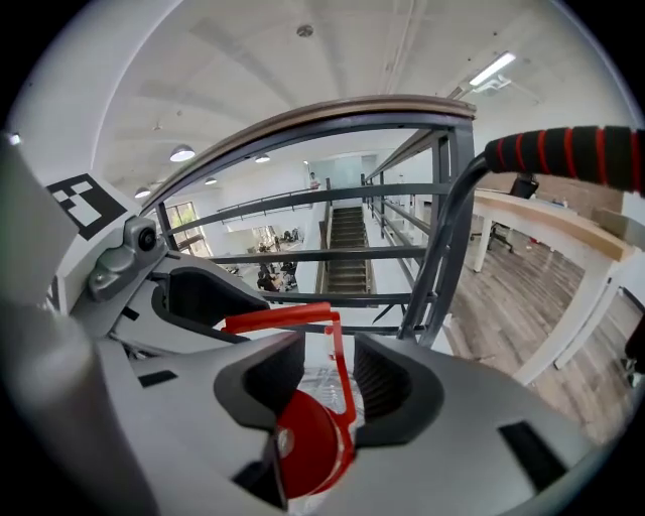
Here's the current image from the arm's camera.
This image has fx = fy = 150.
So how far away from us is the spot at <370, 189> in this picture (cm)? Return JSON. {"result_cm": 36.4}
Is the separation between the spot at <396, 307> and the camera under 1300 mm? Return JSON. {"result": true}
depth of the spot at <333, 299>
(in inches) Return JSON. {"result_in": 21.6}
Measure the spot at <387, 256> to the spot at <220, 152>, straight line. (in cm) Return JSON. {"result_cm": 61.3}
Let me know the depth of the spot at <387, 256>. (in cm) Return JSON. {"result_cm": 42.8}
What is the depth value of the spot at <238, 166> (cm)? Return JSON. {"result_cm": 569.1}
